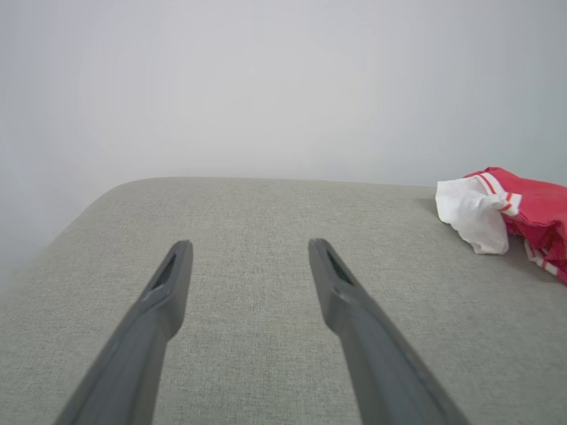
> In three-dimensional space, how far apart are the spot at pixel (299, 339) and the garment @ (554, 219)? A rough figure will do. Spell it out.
Ten inches
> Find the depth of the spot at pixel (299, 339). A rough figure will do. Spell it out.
Nine inches
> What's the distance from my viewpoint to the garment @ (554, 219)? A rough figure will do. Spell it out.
Eleven inches
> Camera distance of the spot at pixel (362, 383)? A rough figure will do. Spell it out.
Three inches
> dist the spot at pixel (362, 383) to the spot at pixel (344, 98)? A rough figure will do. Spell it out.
Twenty-two inches
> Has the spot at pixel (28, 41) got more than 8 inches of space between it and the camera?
Yes
